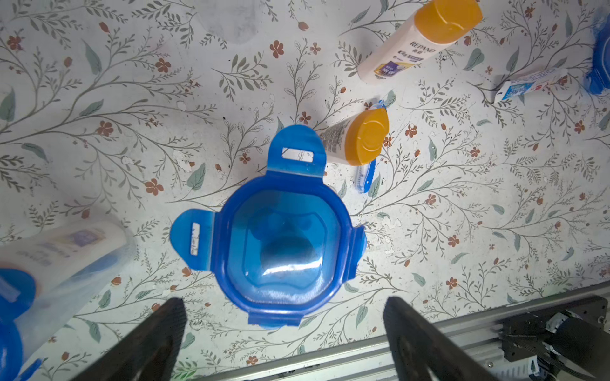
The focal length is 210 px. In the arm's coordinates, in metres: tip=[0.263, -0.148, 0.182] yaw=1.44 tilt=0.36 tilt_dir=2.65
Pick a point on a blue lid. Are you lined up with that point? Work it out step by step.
Blue lid: at (280, 244)
Where the gripper would land: (284, 277)
Gap right in the picture ≈ -0.001 m
Gap up in the picture ≈ 0.019 m
Picture right, in the arm's axes = (cos(yaw), sin(yaw)) = (cos(1.44), sin(1.44)) = (0.130, 0.991)
Picture up, in the arm's axes = (-sin(yaw), cos(yaw)) = (-0.991, 0.130)
Move = gap right × picture right + gap up × picture up = -0.001 × (0.130, 0.991) + 0.019 × (-0.991, 0.130) = (-0.019, 0.001) m
Goal = tip + move = (0.263, -0.148) + (-0.019, 0.001) = (0.244, -0.147) m
Length of the move = √((-0.019)² + 0.001²) = 0.019 m
Lined up (within 0.02 m)? 0.019 < 0.02, so yes
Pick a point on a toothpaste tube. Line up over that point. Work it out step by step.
Toothpaste tube: at (527, 86)
Where the gripper would land: (284, 277)
Gap right in the picture ≈ 0.348 m
Gap up in the picture ≈ 0.151 m
Picture right, in the arm's axes = (cos(yaw), sin(yaw)) = (cos(1.44), sin(1.44)) = (0.130, 0.991)
Picture up, in the arm's axes = (-sin(yaw), cos(yaw)) = (-0.991, 0.130)
Move = gap right × picture right + gap up × picture up = 0.348 × (0.130, 0.991) + 0.151 × (-0.991, 0.130) = (-0.104, 0.364) m
Goal = tip + move = (0.263, -0.148) + (-0.104, 0.364) = (0.159, 0.216) m
Length of the move = √((-0.104)² + 0.364²) = 0.379 m
Lined up to begin with (within 0.02 m)? 0.379 ≥ 0.02, so no
